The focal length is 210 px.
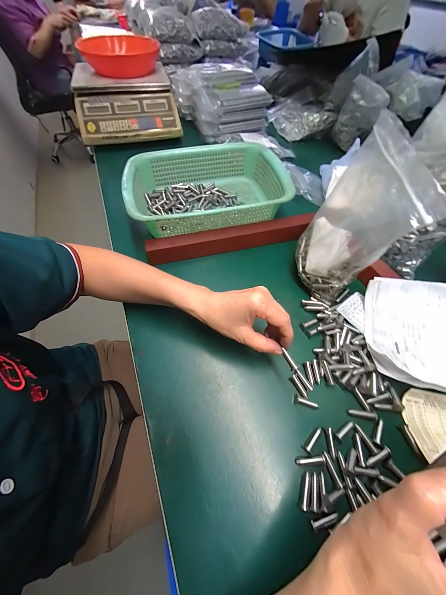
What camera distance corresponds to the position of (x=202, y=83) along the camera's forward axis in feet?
1.785

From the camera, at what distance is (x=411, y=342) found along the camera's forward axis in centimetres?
28.3

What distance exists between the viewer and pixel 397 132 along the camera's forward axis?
8.23 inches

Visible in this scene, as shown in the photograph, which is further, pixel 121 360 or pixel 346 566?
pixel 121 360

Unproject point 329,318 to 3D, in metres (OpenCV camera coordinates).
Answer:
(0.157, 0.031, 0.307)

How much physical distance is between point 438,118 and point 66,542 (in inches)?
29.23

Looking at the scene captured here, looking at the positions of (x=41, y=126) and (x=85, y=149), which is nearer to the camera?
(x=41, y=126)

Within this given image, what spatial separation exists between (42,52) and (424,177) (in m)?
2.172

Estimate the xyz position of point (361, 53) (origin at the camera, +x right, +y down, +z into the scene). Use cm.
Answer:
(34.8, -61.3, 51.2)

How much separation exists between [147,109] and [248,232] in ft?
1.605

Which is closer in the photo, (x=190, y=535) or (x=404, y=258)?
(x=190, y=535)

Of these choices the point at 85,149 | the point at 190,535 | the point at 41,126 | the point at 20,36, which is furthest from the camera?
the point at 85,149

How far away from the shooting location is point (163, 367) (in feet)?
0.934

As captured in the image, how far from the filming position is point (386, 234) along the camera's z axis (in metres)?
0.205

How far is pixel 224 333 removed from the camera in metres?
0.244

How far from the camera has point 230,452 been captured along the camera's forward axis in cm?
23.9

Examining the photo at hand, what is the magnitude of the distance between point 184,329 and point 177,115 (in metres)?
0.614

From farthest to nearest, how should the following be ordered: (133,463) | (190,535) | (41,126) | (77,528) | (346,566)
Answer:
(41,126) > (133,463) > (77,528) > (190,535) > (346,566)

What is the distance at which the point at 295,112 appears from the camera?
0.621m

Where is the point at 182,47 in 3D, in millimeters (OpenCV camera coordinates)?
(-139, -862, 707)

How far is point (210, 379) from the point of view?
0.913ft

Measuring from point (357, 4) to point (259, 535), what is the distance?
68.25 inches

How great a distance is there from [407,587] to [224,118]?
31.68 inches
